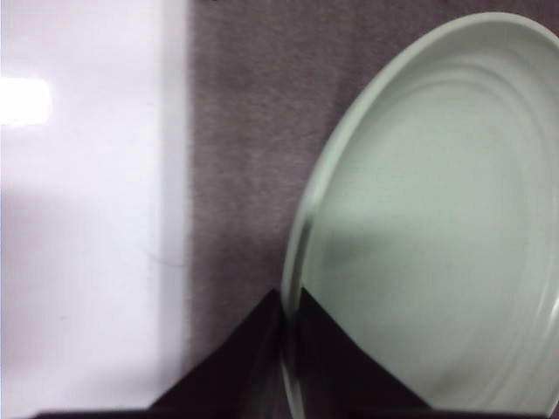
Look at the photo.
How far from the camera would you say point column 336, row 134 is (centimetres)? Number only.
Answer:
12.0
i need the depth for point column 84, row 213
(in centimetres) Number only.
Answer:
18.1
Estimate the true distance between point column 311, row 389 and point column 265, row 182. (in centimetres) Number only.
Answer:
12.7
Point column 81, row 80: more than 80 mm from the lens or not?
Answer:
Yes
